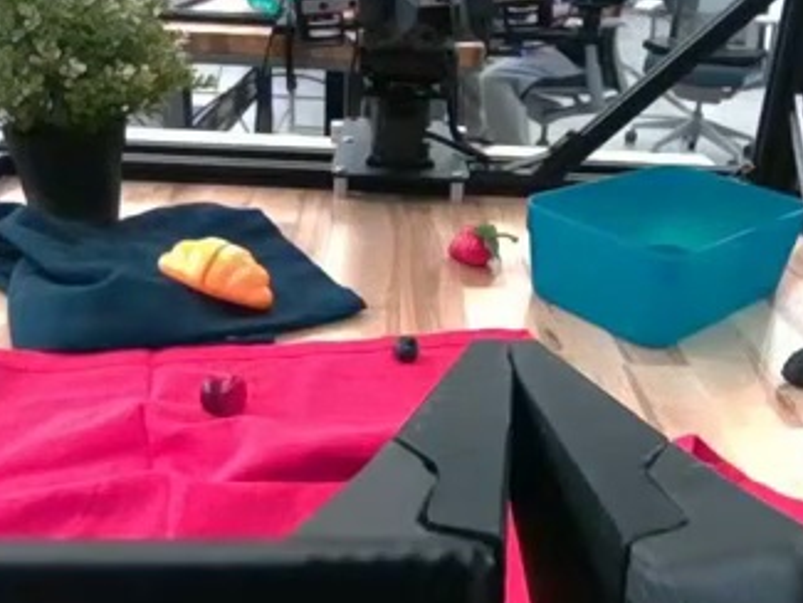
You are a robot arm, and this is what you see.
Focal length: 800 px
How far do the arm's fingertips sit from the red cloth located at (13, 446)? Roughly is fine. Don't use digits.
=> thirty-four centimetres
